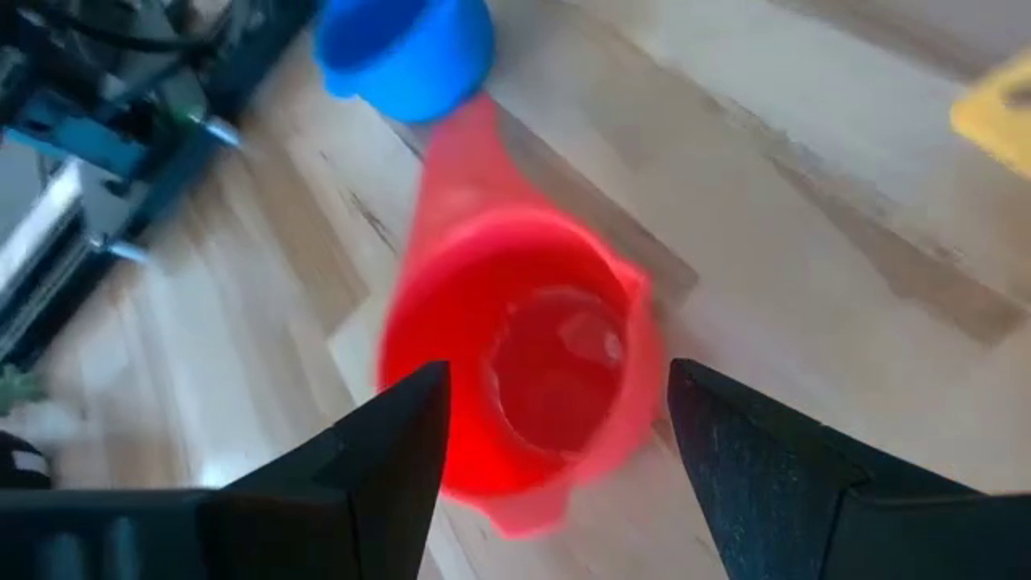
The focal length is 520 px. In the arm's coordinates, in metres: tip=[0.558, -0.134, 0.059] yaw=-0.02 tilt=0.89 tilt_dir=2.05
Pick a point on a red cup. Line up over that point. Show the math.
Red cup: at (524, 371)
Going straight down, the gripper lands at: (649, 421)
Gap right in the image ≈ -0.043 m
Gap up in the image ≈ 0.021 m
Image right, in the arm's axes = (cos(yaw), sin(yaw)) = (cos(-0.02), sin(-0.02)) = (1.000, -0.020)
Image up, in the arm's axes = (-sin(yaw), cos(yaw)) = (0.020, 1.000)
Move = gap right * image right + gap up * image up = -0.043 * (1.000, -0.020) + 0.021 * (0.020, 1.000) = (-0.043, 0.022) m
Target = tip + move = (0.558, -0.134) + (-0.043, 0.022) = (0.515, -0.112) m
Length of the move = sqrt((-0.043)^2 + 0.022^2) = 0.048 m
Lined up to begin with (within 0.02 m)? 0.048 >= 0.02, so no
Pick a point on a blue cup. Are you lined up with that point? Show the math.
Blue cup: at (403, 47)
Going straight down, the gripper lands at: (649, 421)
Gap right in the image ≈ -0.070 m
Gap up in the image ≈ 0.145 m
Image right, in the arm's axes = (cos(yaw), sin(yaw)) = (cos(-0.02), sin(-0.02)) = (1.000, -0.020)
Image up, in the arm's axes = (-sin(yaw), cos(yaw)) = (0.020, 1.000)
Move = gap right * image right + gap up * image up = -0.070 * (1.000, -0.020) + 0.145 * (0.020, 1.000) = (-0.067, 0.146) m
Target = tip + move = (0.558, -0.134) + (-0.067, 0.146) = (0.491, 0.012) m
Length of the move = sqrt((-0.067)^2 + 0.146^2) = 0.161 m
Lined up (within 0.02 m)? 0.161 >= 0.02, so no
